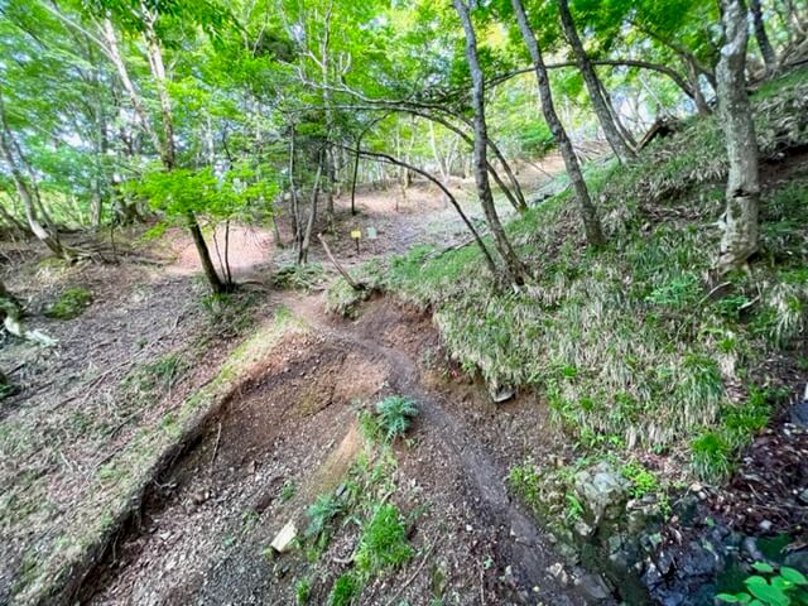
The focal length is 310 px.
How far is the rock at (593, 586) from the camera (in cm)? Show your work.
Edge pixels: (575, 568), (608, 605)
Real size ~ 38.2 cm
Size in the image = sqrt((608 - 575)**2 + (605 - 568)**2) = 50 px
Depth = focal length * real size / size in the image = 310 * 38.2 / 50 = 236.8 cm
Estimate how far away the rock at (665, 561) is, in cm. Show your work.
Edge pixels: (665, 549), (665, 575)
Real size ~ 18.0 cm
Size in the image = 575 - 549 = 26 px
Depth = focal length * real size / size in the image = 310 * 18.0 / 26 = 214.6 cm
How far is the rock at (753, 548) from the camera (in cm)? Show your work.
Edge pixels: (747, 536), (758, 561)
Real size ~ 17.5 cm
Size in the image = sqrt((758 - 747)**2 + (561 - 536)**2) = 27 px
Depth = focal length * real size / size in the image = 310 * 17.5 / 27 = 200.9 cm
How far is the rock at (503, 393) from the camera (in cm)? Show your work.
Edge pixels: (490, 394), (515, 394)
Real size ~ 33.3 cm
Size in the image = 515 - 490 = 25 px
Depth = focal length * real size / size in the image = 310 * 33.3 / 25 = 412.9 cm
